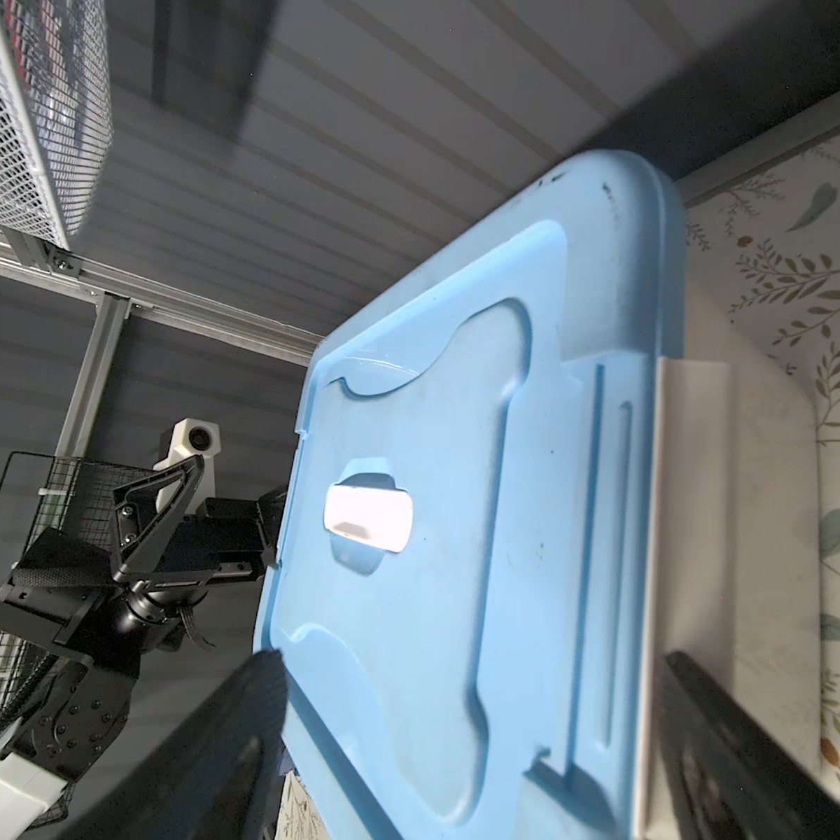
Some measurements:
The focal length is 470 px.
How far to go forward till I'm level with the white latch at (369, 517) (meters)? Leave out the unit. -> 0.118
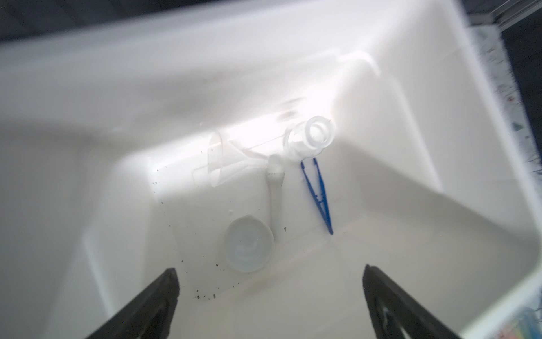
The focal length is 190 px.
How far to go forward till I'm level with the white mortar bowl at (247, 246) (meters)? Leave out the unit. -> 0.127
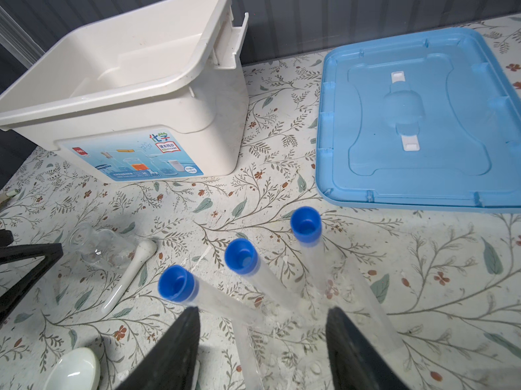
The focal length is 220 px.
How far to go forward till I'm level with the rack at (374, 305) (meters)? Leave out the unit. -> 0.088
